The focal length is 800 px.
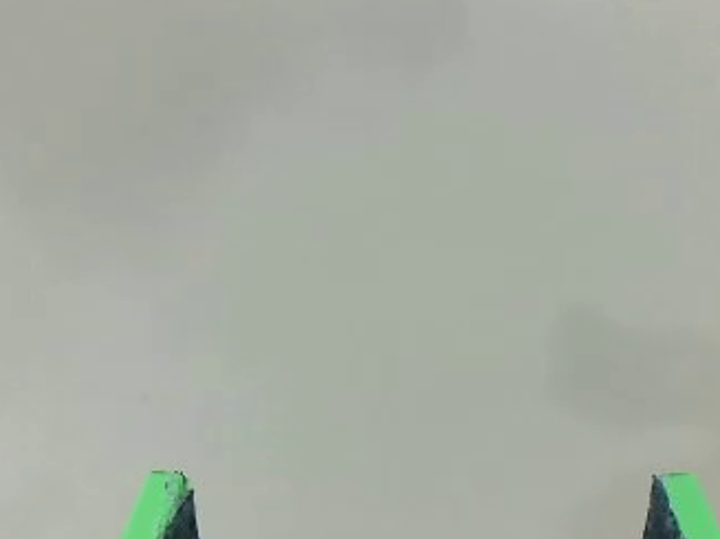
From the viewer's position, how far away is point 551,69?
36.7 centimetres

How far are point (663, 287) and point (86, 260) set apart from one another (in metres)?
0.279

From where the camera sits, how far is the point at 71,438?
0.375m

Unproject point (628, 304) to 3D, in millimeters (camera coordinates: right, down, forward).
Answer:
(125, 16, 356)

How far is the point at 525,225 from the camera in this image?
0.363m

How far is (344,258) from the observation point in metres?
0.369

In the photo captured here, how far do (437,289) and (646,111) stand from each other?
13.3cm

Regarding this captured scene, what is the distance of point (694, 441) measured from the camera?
348 mm

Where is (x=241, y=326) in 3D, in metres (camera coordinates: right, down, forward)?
(-0.056, 0.027, 0.371)

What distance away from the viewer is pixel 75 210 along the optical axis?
383mm

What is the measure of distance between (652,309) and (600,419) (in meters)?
0.057

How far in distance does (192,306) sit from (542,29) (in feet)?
0.704

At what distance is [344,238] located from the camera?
0.370 metres

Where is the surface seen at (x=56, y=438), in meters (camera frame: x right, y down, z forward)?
(-0.154, 0.083, 0.376)

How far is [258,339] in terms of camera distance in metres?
0.370

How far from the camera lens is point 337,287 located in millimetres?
368

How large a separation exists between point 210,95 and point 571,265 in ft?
0.628

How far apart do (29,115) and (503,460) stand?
0.967ft
